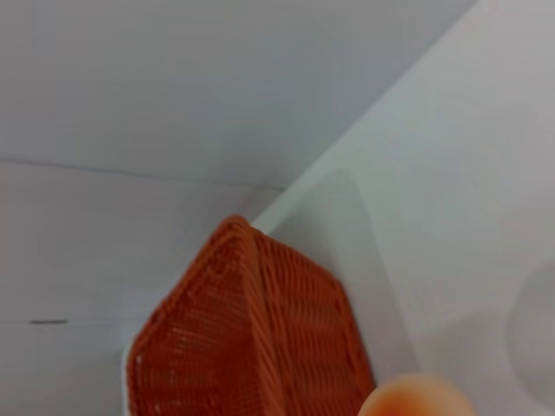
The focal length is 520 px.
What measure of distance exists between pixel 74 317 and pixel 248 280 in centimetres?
42.6

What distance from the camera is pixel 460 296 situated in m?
0.300

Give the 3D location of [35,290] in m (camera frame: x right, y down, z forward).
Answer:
(-0.263, 0.087, 0.562)

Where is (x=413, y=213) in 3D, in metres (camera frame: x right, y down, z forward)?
(0.083, 0.003, 0.338)

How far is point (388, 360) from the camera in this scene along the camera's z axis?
1.132 feet

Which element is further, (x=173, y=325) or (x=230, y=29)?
(x=173, y=325)

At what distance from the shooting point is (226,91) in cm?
34.0

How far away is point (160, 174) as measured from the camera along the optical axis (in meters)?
0.414

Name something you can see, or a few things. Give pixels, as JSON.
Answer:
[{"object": "pastry", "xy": [416, 398]}, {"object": "basket", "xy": [252, 339]}]

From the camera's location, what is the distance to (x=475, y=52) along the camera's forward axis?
0.307 metres

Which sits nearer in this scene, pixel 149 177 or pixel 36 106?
pixel 36 106

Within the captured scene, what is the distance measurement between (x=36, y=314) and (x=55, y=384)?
36.6cm

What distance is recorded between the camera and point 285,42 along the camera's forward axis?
0.311 meters

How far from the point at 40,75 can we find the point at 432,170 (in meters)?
0.235

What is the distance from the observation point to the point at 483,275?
0.947 feet

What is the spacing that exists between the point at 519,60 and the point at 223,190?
25.5cm

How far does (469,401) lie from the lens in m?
0.289
